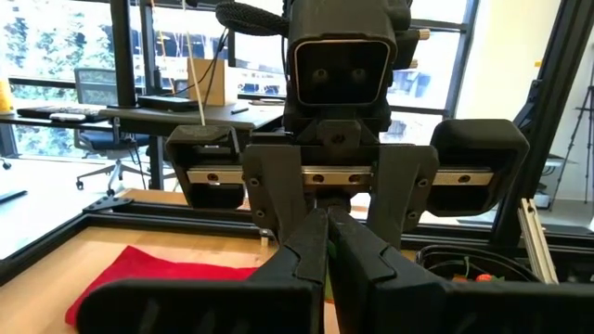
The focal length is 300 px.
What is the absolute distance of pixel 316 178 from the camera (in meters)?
0.171

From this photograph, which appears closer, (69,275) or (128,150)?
(69,275)

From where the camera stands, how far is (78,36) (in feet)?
9.307

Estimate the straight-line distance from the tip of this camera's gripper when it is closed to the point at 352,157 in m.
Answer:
0.066

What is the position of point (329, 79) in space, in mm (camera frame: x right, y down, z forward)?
(15, -46, 153)

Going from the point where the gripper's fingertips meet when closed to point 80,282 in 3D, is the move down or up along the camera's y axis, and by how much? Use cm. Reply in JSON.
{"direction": "down", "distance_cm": 12.8}

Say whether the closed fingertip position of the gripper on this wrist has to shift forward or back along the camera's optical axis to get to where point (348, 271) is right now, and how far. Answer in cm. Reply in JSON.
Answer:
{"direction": "back", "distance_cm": 3.6}

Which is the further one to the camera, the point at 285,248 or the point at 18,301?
the point at 18,301

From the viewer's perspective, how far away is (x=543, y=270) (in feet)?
1.453

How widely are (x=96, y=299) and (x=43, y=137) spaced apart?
398.8 cm

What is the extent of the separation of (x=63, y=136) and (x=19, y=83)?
0.647 metres

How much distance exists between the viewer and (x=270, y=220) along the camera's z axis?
0.169 m

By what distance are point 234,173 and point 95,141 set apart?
2927 millimetres

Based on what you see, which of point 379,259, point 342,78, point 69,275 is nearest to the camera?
point 379,259

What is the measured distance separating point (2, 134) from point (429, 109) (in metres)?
4.405

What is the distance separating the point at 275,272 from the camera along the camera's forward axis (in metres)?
0.062

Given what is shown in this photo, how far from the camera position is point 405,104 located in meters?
3.181

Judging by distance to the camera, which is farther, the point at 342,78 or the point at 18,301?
the point at 18,301

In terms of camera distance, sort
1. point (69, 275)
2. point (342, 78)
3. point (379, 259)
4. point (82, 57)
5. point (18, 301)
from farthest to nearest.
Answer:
point (82, 57) > point (69, 275) > point (18, 301) > point (342, 78) > point (379, 259)

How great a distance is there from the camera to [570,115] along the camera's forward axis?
2943mm

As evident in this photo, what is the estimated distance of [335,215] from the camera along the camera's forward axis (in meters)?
0.096

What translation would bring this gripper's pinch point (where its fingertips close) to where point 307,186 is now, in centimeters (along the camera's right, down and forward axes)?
(-0.6, -0.9, 6.0)

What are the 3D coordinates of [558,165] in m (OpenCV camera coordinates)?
(2.653, -0.044, 3.050)

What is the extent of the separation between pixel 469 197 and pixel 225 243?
41.1 centimetres

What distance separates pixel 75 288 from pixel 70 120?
1.600m

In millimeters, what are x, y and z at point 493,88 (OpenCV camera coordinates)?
(1829, -769, 2813)

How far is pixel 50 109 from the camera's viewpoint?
178.3 cm
